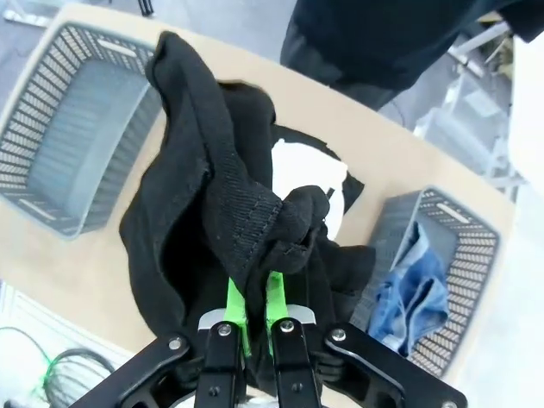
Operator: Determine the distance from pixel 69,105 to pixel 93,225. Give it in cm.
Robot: I get 24.7cm.
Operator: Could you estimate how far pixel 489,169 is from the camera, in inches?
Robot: About 61.4in.
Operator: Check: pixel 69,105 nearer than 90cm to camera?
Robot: Yes.
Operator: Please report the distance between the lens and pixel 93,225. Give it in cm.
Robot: 43.7cm or so.
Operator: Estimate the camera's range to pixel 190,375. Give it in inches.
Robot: It's roughly 3.7in from the lens.
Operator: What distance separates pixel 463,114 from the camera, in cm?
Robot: About 161.2cm from the camera.
